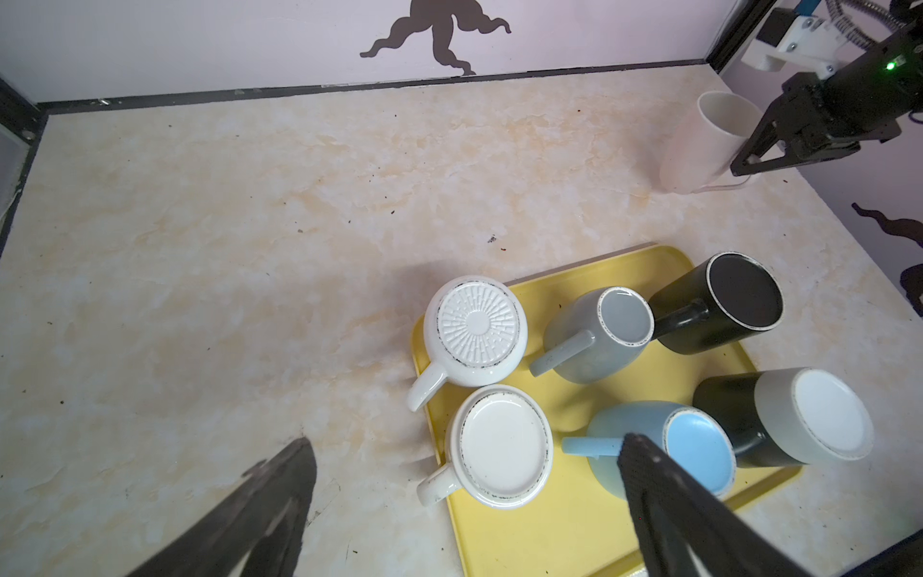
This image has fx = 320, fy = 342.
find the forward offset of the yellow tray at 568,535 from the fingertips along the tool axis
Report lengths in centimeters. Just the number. 10
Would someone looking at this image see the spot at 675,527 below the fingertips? yes
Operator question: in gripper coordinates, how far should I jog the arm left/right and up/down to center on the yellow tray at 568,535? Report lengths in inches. 4 to the right, then 10 down
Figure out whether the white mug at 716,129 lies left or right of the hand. right
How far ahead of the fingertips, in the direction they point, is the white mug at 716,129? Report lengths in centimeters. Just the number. 33
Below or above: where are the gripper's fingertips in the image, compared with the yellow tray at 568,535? above
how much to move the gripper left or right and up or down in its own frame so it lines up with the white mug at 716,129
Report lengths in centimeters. 28 to the right, then 6 up
